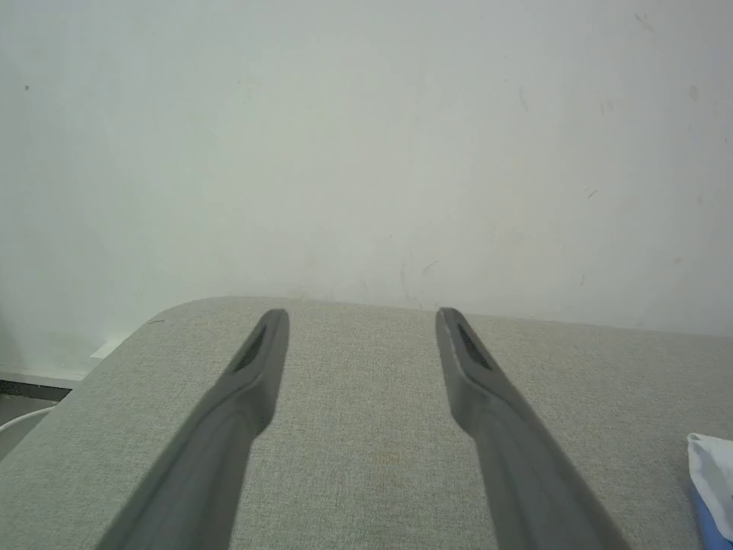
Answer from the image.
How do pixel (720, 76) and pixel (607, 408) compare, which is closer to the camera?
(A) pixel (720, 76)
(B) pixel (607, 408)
(B) pixel (607, 408)
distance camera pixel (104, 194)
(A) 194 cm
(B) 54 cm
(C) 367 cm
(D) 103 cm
(B) 54 cm
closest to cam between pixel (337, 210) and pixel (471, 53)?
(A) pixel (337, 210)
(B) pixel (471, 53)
(B) pixel (471, 53)
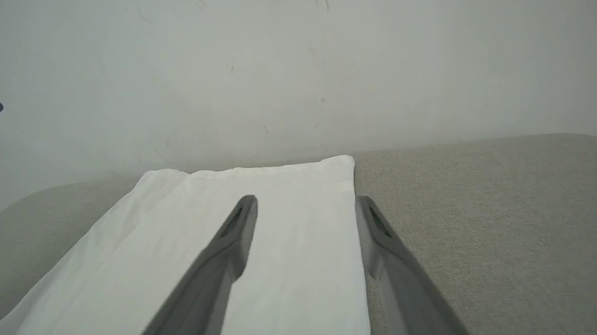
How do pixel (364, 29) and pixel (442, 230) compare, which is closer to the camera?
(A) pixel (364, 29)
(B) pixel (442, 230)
(B) pixel (442, 230)
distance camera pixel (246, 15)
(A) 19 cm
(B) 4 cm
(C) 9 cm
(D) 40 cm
(D) 40 cm
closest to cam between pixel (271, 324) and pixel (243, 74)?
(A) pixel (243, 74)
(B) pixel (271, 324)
(B) pixel (271, 324)
